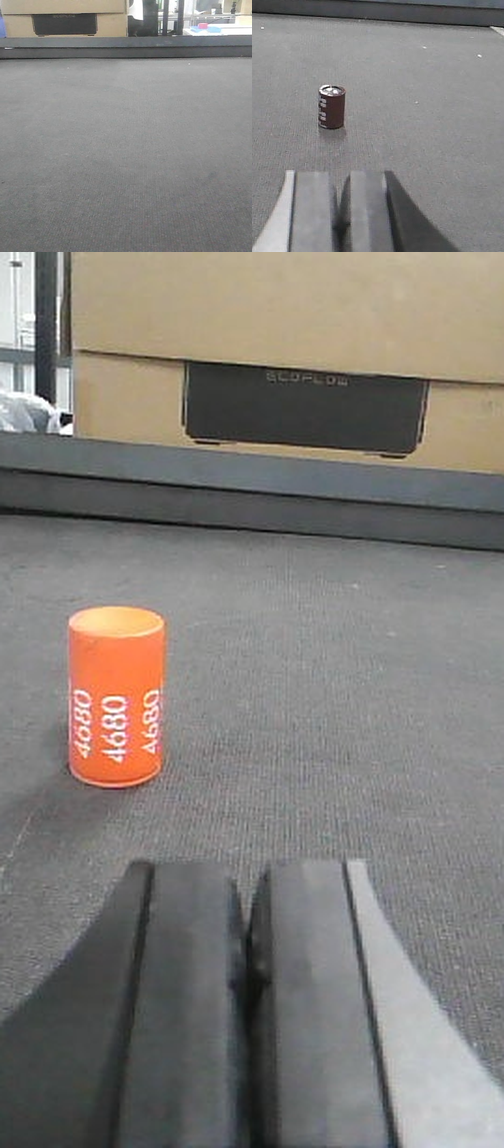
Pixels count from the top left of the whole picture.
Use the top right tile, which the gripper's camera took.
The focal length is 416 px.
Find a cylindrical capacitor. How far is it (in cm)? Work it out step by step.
Pixel: (332, 107)
Opposite edges: (332, 86), (332, 128)
Span in pixels = 128 − 86 = 42 px
True span ≈ 4.7 cm
Depth = focal length × true span ÷ span in pixels = 416 × 4.7 ÷ 42 = 46.6 cm
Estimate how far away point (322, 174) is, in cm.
10.6
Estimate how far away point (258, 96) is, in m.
0.526
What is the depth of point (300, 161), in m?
0.399
